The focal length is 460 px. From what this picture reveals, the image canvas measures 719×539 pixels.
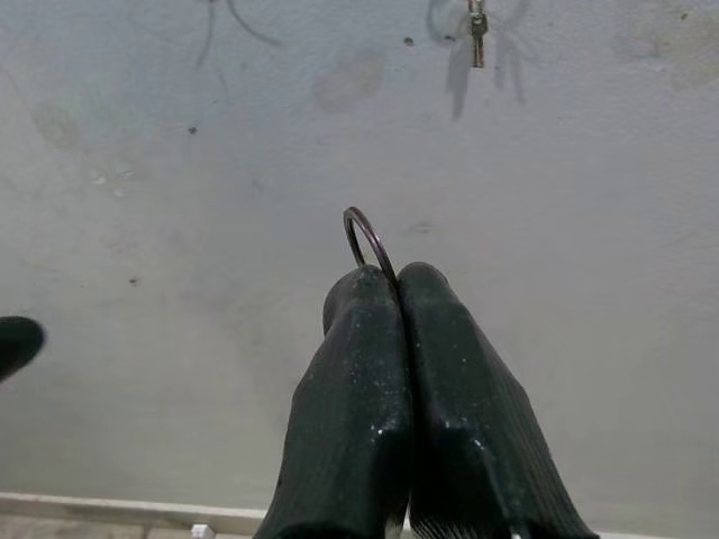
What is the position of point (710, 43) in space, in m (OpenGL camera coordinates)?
(0.270, 0.168, -0.347)

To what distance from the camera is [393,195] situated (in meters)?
0.467

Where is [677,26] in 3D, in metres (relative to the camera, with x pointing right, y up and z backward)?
(0.245, 0.181, -0.346)

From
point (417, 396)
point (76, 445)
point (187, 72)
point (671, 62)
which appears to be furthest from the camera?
point (76, 445)

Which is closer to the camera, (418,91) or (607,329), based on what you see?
(418,91)

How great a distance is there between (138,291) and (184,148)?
0.796ft

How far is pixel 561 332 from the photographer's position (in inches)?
20.19

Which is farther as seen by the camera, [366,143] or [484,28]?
[366,143]

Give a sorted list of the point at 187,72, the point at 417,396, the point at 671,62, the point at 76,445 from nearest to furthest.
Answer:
the point at 417,396 → the point at 671,62 → the point at 187,72 → the point at 76,445

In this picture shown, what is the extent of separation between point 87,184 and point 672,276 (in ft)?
2.156

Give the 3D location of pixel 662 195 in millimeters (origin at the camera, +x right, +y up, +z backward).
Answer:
(279, 61, -413)

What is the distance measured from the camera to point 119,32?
434 millimetres

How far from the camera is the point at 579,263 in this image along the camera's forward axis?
0.464 metres

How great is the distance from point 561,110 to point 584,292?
0.197 metres

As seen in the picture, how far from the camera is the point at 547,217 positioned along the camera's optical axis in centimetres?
44.5

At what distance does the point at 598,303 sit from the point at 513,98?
0.791 ft

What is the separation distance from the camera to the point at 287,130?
45.4 cm

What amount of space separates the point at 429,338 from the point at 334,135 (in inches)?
15.81

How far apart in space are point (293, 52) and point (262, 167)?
12.2 centimetres

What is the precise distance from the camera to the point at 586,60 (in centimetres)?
36.9

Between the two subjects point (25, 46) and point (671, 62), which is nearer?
point (671, 62)

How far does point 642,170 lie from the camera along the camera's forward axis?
15.94 inches

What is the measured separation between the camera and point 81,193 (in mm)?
555
